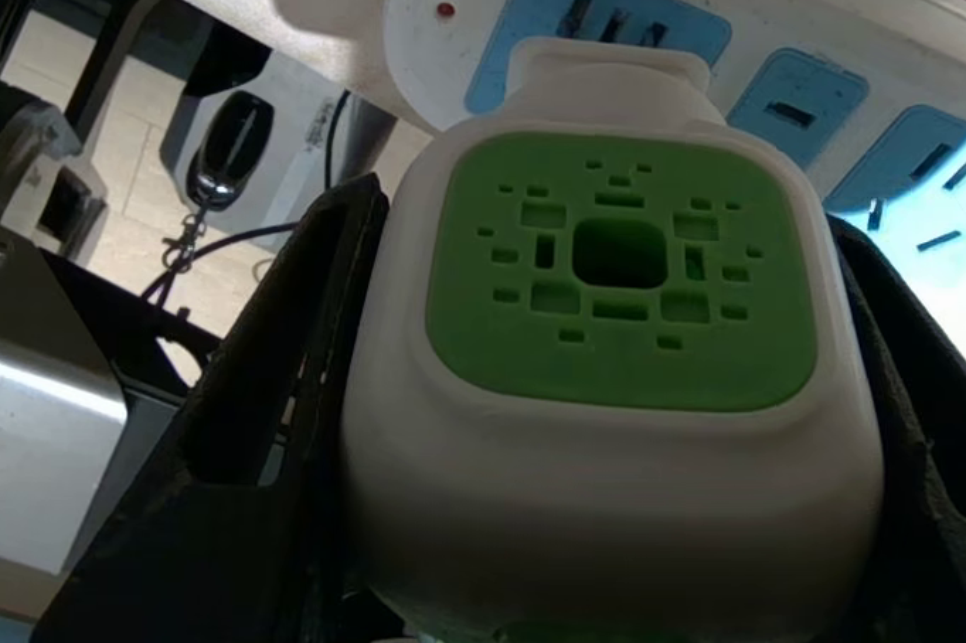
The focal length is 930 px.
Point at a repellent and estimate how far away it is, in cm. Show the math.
Pixel: (609, 383)
Opposite edges: (346, 389), (868, 389)
Size in pixels = 868 − 346 = 522 px
Real size ≈ 4.7 cm
Depth = focal length × real size / size in pixels = 930 × 4.7 / 522 = 8.4 cm
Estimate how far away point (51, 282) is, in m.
0.363
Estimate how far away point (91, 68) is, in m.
0.729
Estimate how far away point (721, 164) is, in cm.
9.7
